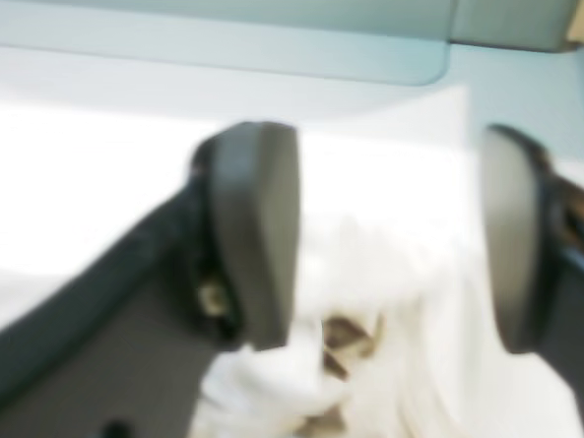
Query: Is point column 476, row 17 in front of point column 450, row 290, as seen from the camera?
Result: no
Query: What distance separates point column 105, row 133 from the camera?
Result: 463 millimeters from the camera.
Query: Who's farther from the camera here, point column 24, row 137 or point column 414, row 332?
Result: Point column 24, row 137 lies farther out.
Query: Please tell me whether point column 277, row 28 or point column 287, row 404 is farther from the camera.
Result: My answer is point column 277, row 28.
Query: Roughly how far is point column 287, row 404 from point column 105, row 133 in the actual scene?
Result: It comes to 271 millimeters.
